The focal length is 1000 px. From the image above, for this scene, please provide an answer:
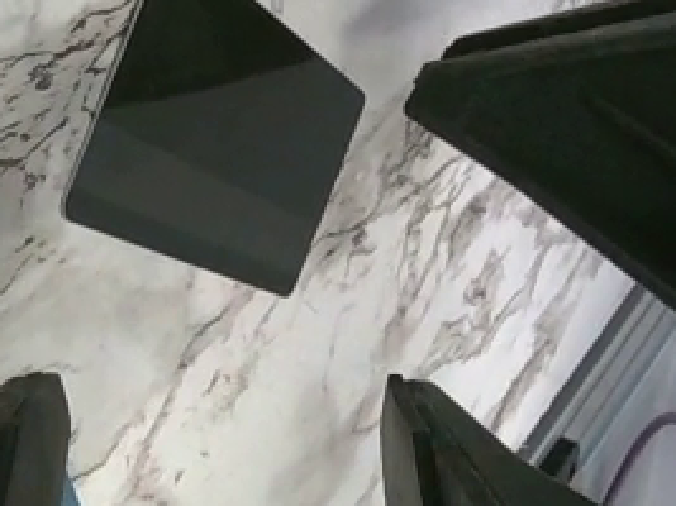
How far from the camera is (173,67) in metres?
0.18

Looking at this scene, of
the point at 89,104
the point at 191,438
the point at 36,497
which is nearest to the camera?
the point at 36,497

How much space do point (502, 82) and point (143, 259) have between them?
80 mm

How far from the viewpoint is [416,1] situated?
0.26 m

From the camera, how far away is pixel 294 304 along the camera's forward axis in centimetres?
24.9

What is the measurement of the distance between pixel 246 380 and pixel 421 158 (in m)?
0.09

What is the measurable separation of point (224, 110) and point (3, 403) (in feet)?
0.31

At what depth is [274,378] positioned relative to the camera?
0.823 feet

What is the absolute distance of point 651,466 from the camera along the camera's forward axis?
753 mm

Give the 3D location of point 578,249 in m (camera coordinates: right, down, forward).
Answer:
(0.106, -0.001, 0.449)

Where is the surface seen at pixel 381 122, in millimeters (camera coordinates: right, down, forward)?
(11, -34, 261)

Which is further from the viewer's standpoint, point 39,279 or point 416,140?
point 416,140

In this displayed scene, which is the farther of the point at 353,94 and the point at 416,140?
the point at 416,140

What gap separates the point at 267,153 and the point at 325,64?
0.03 metres

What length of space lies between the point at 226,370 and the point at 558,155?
0.09 meters

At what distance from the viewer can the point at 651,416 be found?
0.69 meters

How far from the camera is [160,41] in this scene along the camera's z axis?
0.18 meters

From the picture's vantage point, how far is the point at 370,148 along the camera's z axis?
0.26m

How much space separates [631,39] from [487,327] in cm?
19.9

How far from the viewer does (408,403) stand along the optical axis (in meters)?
0.13

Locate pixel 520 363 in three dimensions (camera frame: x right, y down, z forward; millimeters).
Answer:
(76, 47, 424)

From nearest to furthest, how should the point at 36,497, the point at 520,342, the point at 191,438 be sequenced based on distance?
1. the point at 36,497
2. the point at 191,438
3. the point at 520,342

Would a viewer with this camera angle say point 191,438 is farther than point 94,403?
Yes
